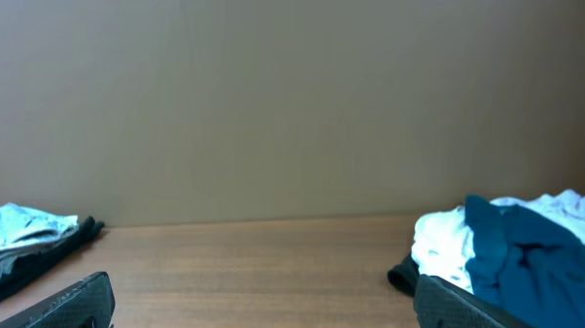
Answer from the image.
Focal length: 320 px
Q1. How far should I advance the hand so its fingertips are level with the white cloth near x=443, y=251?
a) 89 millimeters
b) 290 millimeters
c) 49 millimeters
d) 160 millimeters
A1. b)

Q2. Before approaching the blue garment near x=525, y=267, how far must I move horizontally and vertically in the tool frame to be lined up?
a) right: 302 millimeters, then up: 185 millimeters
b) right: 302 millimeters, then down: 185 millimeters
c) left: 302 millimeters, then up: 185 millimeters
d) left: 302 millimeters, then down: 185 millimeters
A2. b)

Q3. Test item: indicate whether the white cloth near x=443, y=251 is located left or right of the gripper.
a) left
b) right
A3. b)

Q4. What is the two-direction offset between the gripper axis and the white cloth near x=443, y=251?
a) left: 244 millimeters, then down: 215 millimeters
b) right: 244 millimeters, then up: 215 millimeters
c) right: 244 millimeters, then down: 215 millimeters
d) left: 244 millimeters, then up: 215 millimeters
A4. c)

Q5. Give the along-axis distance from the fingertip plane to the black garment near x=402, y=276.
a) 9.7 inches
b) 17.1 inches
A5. a)

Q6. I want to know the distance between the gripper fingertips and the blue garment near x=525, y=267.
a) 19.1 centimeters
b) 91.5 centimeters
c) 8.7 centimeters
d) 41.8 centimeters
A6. d)

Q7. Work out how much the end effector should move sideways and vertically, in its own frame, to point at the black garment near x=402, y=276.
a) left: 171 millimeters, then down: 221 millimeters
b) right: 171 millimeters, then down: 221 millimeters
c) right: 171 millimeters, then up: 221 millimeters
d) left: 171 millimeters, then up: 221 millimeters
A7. b)

